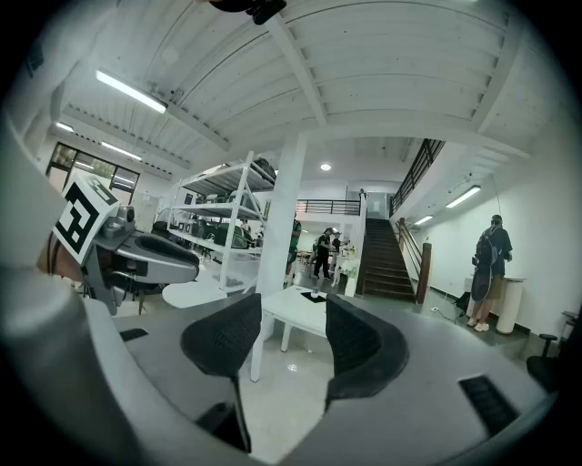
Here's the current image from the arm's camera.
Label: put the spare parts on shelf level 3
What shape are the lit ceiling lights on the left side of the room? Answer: Long, thin strips
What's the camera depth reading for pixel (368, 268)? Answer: 3.29 m.
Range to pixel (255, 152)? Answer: 2.21 m.
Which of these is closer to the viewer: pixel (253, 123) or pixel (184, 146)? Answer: Pixel (253, 123).
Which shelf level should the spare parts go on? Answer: Shelf level 3
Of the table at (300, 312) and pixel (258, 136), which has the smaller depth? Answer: The table at (300, 312).
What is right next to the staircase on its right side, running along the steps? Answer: A brown railing runs along the right side of the stairs.
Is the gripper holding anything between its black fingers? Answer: No, nothing
